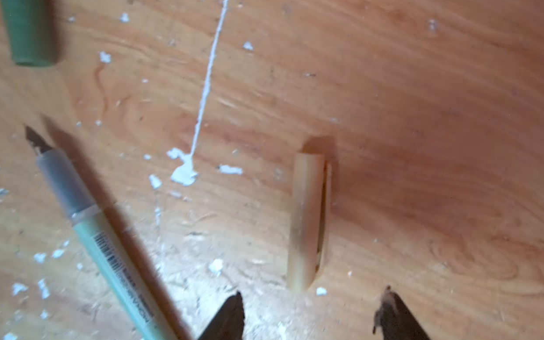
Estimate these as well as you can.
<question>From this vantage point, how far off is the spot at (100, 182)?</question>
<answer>The camera is 148 mm from the spot at (100, 182).</answer>
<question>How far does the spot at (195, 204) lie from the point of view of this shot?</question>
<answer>145 mm from the camera.</answer>
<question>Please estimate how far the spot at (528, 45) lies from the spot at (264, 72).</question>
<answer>I'd say 124 mm.</answer>
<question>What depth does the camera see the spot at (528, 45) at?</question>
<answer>Depth: 118 mm.</answer>
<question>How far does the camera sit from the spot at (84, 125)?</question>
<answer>145 mm, roughly.</answer>
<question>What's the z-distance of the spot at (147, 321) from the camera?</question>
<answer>Approximately 149 mm.</answer>
